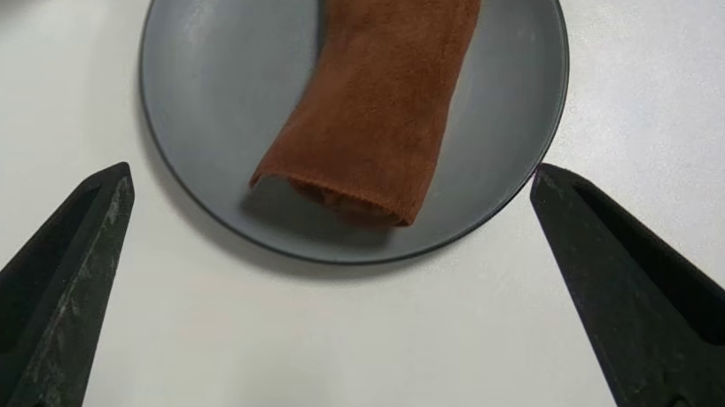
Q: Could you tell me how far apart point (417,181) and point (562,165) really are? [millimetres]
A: Roughly 92 mm.
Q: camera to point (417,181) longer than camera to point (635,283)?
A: Yes.
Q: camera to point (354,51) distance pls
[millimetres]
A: Roughly 286 mm.
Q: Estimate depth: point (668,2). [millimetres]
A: Roughly 339 mm.
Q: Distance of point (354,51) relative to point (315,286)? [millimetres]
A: Roughly 124 mm.
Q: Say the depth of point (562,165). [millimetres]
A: Roughly 321 mm.
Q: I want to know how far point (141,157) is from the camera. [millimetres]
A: Roughly 312 mm.
